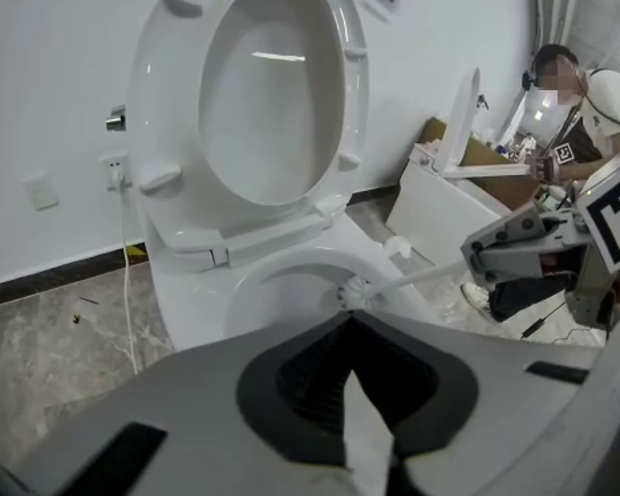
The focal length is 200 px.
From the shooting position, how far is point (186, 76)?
0.140 m

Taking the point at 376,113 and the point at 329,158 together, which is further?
the point at 376,113

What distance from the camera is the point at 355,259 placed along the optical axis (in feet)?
1.215

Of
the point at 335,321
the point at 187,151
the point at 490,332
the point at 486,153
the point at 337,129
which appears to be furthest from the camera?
the point at 486,153

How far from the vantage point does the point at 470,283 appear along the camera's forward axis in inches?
33.19

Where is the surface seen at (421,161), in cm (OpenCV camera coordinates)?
(50.8, -39.2, 76.4)

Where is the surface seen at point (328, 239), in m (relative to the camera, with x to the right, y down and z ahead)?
(0.036, -0.016, 0.387)

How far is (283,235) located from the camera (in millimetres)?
322

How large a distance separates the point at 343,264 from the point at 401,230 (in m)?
0.779

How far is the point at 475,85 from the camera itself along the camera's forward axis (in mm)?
570

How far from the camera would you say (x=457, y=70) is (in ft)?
2.361

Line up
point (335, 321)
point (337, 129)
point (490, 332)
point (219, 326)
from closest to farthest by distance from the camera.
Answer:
point (335, 321), point (219, 326), point (337, 129), point (490, 332)

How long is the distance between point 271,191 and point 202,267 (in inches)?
5.80

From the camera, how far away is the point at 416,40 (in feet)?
1.613

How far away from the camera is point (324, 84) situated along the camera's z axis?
0.805 ft

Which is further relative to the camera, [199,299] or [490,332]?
[490,332]

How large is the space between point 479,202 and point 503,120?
10.062 feet

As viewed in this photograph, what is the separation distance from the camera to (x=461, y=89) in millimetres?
508

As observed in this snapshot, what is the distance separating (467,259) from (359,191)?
100.4cm

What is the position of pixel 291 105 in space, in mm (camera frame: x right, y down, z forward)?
(-36, -220, 264)

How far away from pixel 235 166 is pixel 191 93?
0.120 m

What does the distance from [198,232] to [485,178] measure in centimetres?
133.8

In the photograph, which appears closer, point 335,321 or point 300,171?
point 335,321
